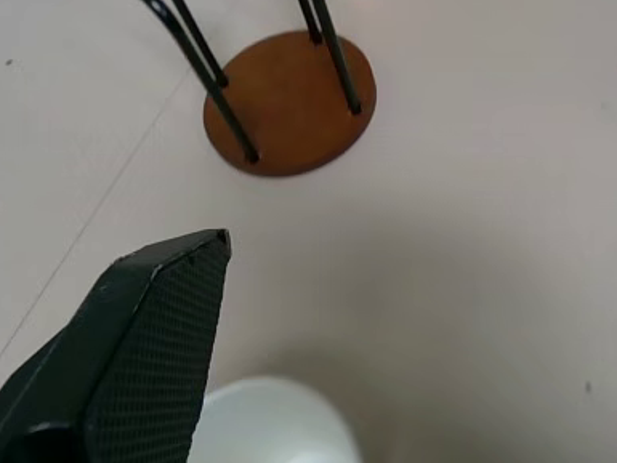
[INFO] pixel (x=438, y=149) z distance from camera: 34 centimetres
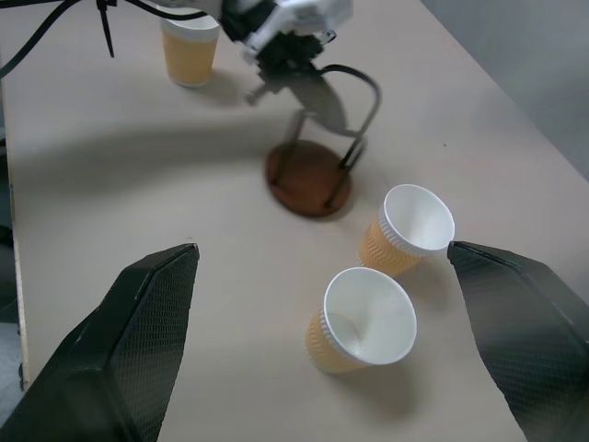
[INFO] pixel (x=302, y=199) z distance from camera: 41 centimetres
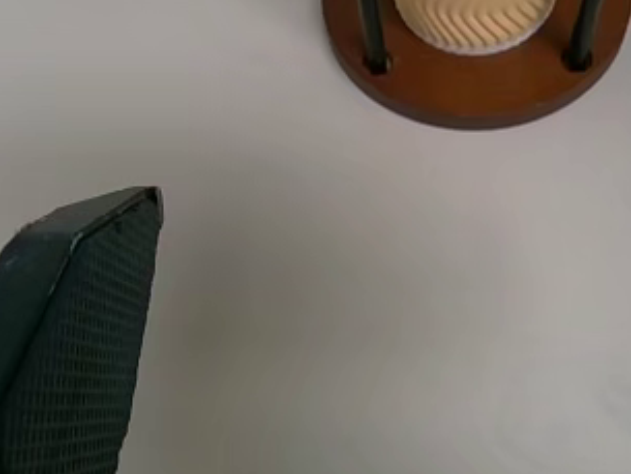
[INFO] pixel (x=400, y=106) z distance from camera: 27 centimetres
